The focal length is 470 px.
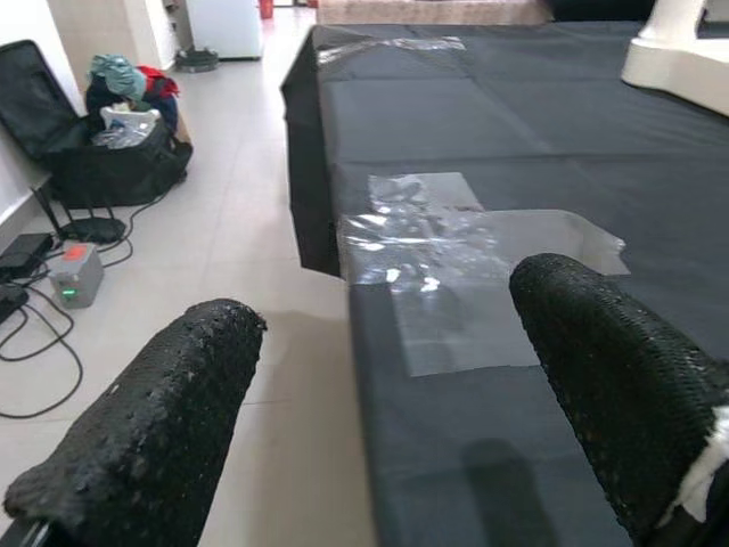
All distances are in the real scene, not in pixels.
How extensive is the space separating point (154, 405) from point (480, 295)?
14.0 centimetres

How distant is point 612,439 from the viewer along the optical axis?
2.80 inches

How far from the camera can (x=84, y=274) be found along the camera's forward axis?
1.28 m

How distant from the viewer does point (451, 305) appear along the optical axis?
180 mm

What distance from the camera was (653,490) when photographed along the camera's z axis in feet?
0.21

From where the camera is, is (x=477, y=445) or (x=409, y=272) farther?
(x=409, y=272)

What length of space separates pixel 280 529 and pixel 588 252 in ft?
2.59

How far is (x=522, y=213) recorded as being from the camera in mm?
236

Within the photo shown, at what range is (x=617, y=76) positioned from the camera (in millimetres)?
476

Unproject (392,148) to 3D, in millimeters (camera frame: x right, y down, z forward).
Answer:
(13, -86, 311)

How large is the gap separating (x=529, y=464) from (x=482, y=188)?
17.1cm

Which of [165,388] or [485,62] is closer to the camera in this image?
[165,388]

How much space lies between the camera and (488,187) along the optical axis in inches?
10.37

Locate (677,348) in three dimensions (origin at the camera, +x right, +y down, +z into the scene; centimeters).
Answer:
(4.2, 1.0, 6.5)

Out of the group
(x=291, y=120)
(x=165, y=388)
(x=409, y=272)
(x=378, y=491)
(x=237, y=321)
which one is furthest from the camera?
(x=291, y=120)

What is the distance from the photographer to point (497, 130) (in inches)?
13.50

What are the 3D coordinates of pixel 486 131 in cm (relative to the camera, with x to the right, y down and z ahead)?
(8.3, -10.6, 34.0)

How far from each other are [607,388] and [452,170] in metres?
0.23

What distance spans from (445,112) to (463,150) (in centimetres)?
8.2

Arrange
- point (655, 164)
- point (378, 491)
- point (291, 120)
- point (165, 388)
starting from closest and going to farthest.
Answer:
point (165, 388) < point (378, 491) < point (655, 164) < point (291, 120)

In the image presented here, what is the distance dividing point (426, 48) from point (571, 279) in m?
0.56

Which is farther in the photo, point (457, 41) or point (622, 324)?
point (457, 41)

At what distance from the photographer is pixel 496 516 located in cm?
11.4
